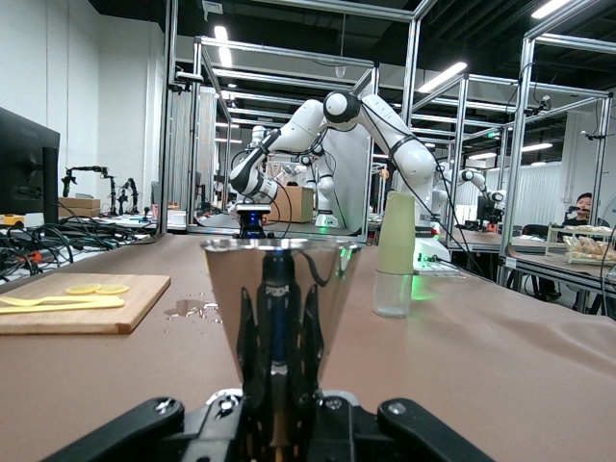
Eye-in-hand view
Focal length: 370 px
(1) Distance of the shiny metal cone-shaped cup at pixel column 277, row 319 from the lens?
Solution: 9.4 cm
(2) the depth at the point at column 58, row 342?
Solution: 48.4 cm
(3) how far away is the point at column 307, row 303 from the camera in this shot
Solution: 9.7 cm
